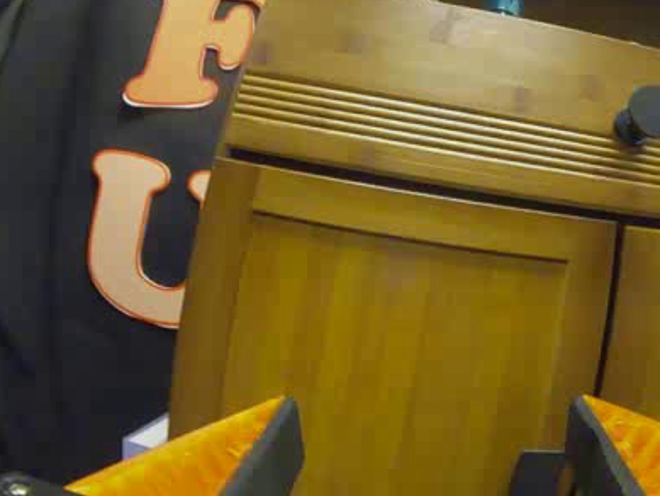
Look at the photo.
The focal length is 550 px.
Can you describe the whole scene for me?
A brown wooden cabinet with a drawer above its doors fills most of the view, tilted slightly. To its left hangs dark fabric with big peach letters outlined in orange. Two orange and black gripper fingers reach in from the bottom.

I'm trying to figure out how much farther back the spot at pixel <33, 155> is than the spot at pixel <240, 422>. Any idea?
788 mm

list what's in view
Wooden cabinet, round knob, dark fabric with letters, orange gripper fingers

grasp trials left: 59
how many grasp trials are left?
There are 59 grasp trials left.

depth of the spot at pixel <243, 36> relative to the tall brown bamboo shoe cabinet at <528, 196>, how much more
556 mm

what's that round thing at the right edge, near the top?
It's a black knob on the front of the drawer.

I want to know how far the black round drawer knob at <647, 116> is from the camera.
302 mm

